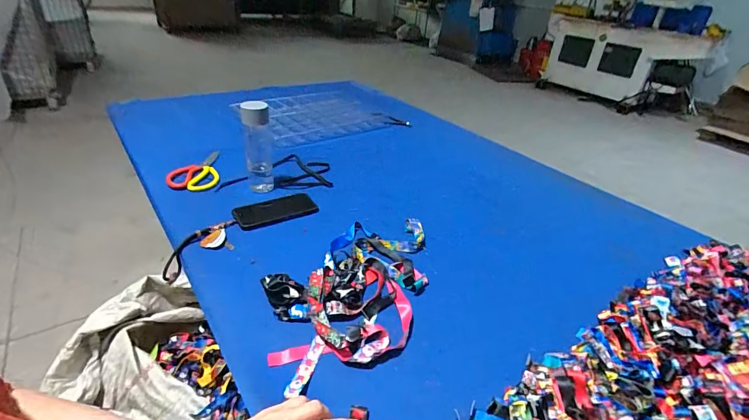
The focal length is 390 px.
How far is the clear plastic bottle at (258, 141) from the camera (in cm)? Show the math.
Endpoints: (252, 100), (264, 192)
Actual size ~ 20.7 cm
Size in the image = sqrt((264 - 252)**2 + (192 - 100)**2) = 93 px
Depth = focal length * actual size / size in the image = 390 * 20.7 / 93 = 86.8 cm
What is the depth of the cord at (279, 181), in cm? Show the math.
Endpoints: (216, 187), (333, 184)
Actual size ~ 29.6 cm
Size in the image = sqrt((333 - 216)**2 + (187 - 184)**2) = 117 px
Depth = focal length * actual size / size in the image = 390 * 29.6 / 117 = 98.7 cm
